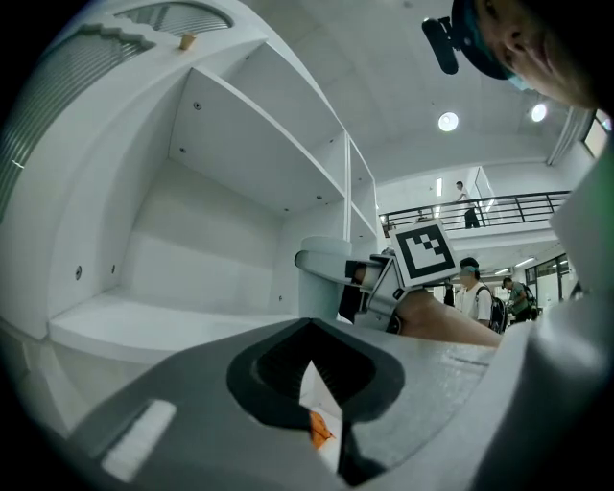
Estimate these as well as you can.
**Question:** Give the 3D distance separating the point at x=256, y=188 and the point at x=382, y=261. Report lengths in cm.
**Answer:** I get 34.2 cm.

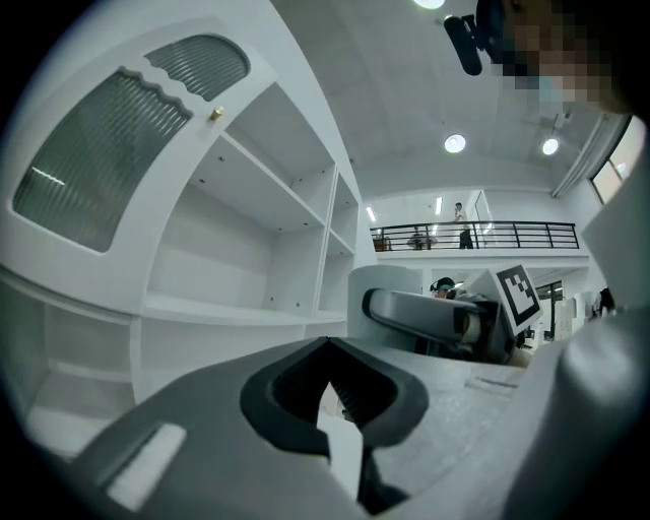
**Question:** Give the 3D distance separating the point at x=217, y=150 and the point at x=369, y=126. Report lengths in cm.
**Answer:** I get 448.2 cm.

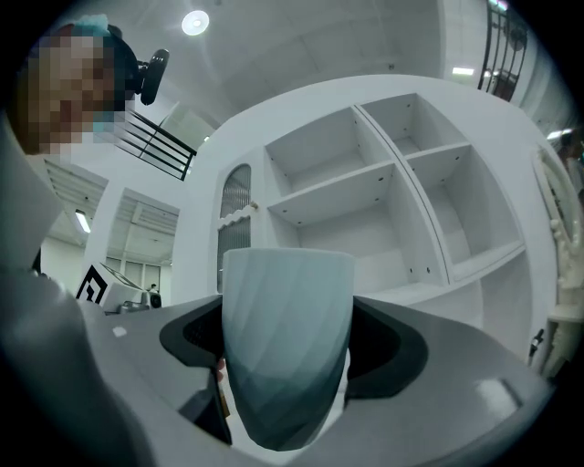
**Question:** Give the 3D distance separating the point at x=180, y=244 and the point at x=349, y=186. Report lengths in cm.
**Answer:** I get 167.2 cm.

